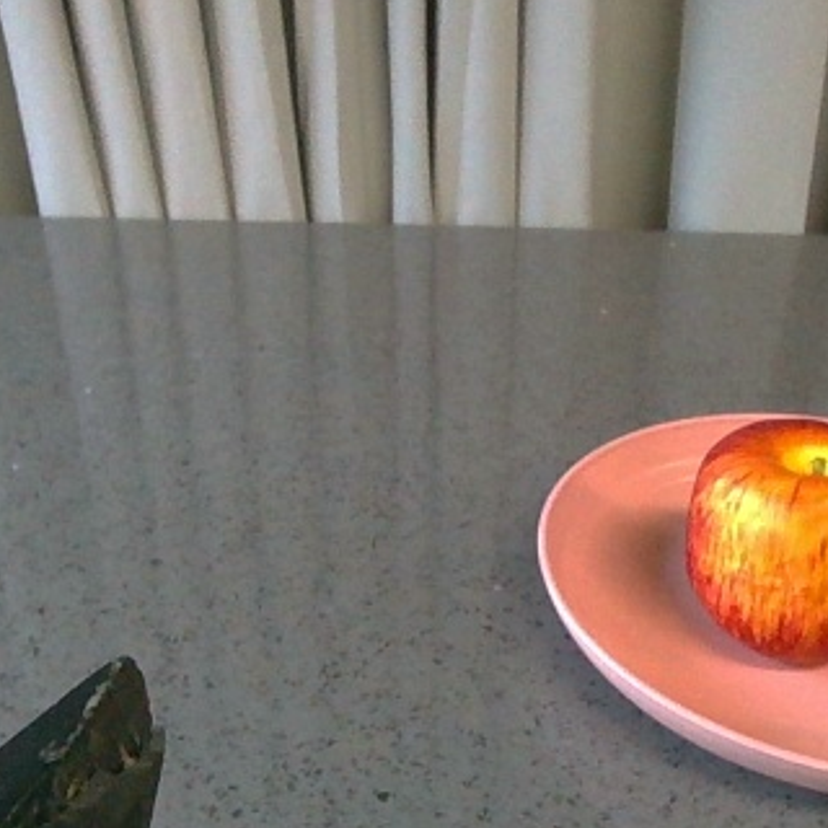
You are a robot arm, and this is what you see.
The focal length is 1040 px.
Would you need to subtract from the apple's x-coordinate to reach the centre's x?

yes

Suppose a robot must pull the apple, not push it, so it lines up with the image centre. Which side of the apple should the gripper hold, right or left?

left

